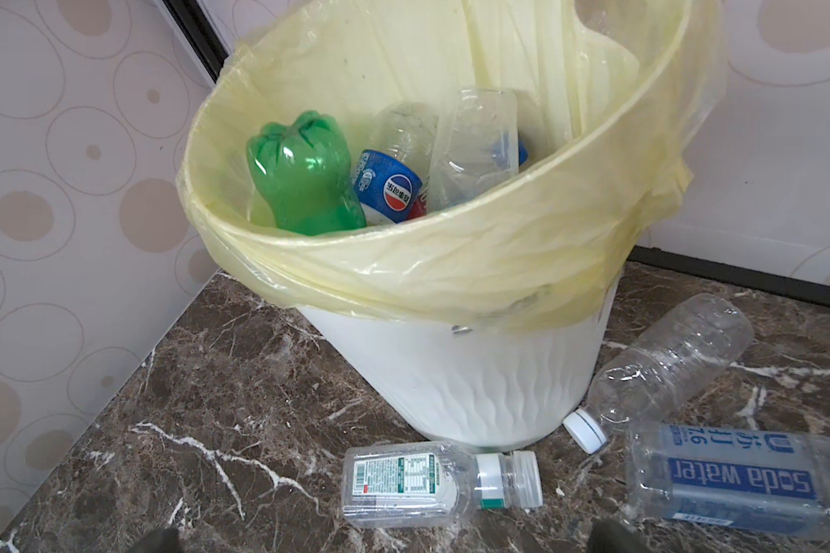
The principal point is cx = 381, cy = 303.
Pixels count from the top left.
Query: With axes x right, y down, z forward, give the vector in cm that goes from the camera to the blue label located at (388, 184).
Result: (0.2, -9.1, 33.4)
